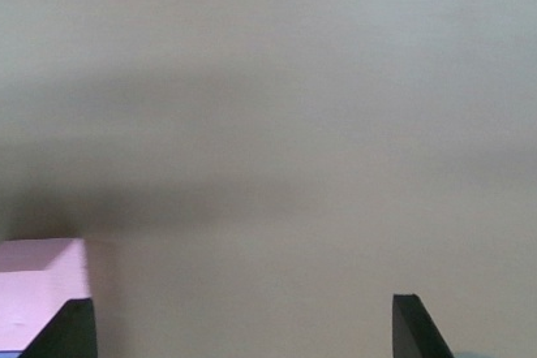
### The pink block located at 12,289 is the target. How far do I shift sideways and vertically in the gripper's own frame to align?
Left: 169 mm, down: 75 mm

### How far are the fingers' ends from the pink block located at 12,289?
About 253 mm

